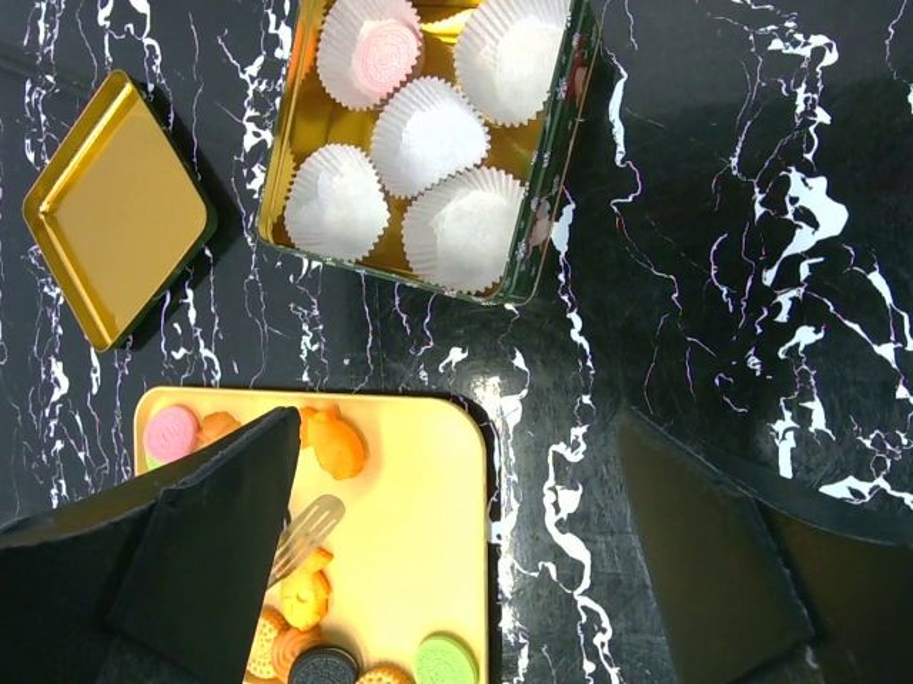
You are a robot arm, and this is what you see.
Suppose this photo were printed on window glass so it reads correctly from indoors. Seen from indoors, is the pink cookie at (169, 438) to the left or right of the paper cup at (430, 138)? left
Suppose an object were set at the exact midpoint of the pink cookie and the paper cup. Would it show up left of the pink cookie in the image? no
